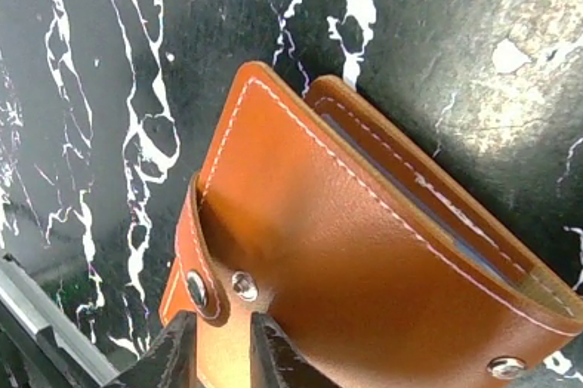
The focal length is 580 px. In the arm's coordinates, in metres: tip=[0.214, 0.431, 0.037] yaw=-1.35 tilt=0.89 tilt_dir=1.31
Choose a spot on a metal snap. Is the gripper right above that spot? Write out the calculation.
Metal snap: pixel (503, 368)
Spot straight below the gripper: (225, 327)
Gap right in the picture ≈ 0.064 m
Gap up in the picture ≈ 0.019 m, ignoring height (the point only appears below the landing spot because of the viewpoint)
Picture right, in the arm's axes = (cos(yaw), sin(yaw)) = (cos(-1.35), sin(-1.35)) = (0.219, -0.976)
Picture up, in the arm's axes = (-sin(yaw), cos(yaw)) = (0.976, 0.219)
Move = gap right × picture right + gap up × picture up = 0.064 × (0.219, -0.976) + 0.019 × (0.976, 0.219) = (0.033, -0.058) m
New position = tip + move = (0.214, 0.431) + (0.033, -0.058) = (0.247, 0.373) m
Length of the move = √(0.033² + (-0.058)²) = 0.067 m
Lined up (within 0.02 m)? 0.067 ≥ 0.02, so no
